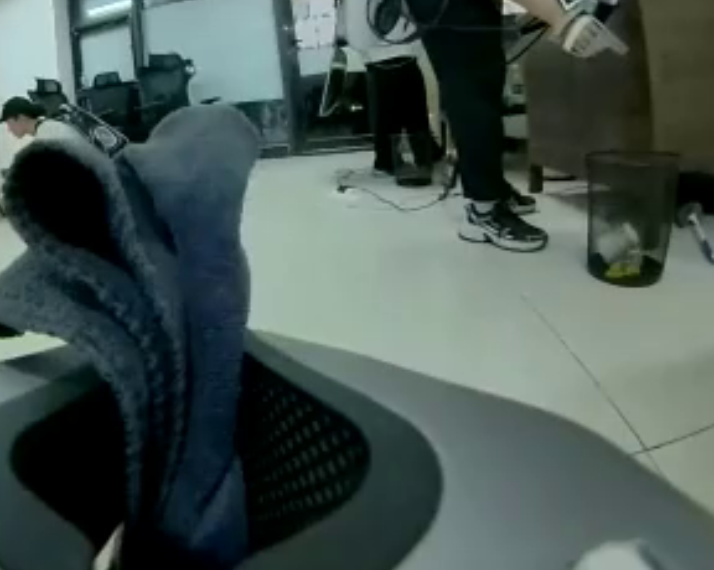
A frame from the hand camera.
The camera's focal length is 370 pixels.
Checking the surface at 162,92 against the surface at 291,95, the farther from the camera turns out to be the surface at 291,95.
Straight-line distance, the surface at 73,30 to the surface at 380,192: 3.85 metres.
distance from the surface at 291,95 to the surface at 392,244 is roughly 2.57 metres
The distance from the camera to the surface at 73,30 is 2.57 metres.
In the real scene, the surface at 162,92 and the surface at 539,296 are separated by 2.93 metres, point to point.
